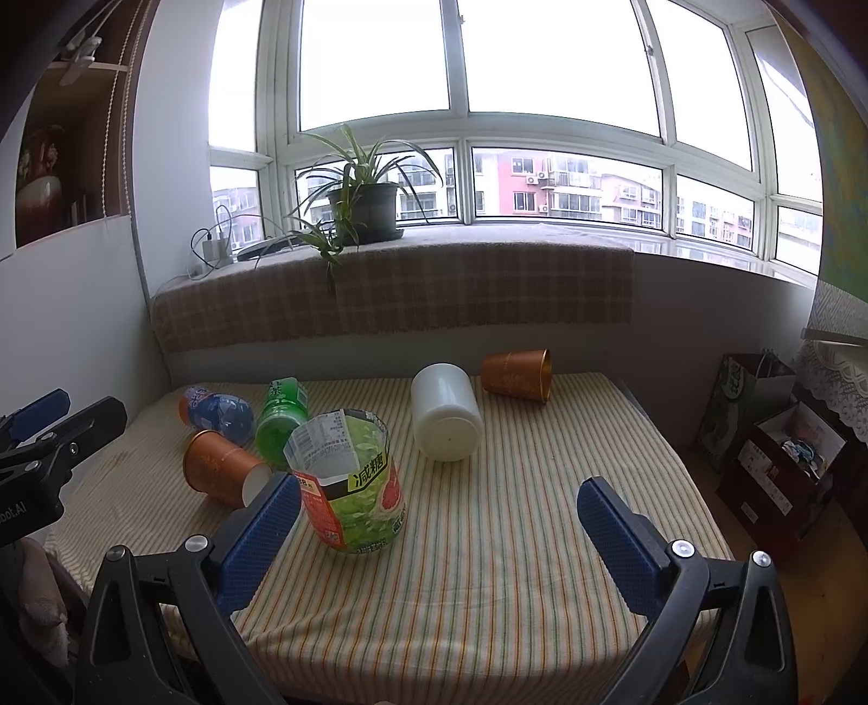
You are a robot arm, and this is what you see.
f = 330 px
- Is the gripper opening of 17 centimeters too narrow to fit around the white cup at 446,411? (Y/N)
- N
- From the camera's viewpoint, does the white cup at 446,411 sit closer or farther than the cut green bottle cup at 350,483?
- Farther
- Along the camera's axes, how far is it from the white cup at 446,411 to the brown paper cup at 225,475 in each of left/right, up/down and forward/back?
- 21.0 centimeters to the left, 6.0 centimeters down, 5.7 centimeters back
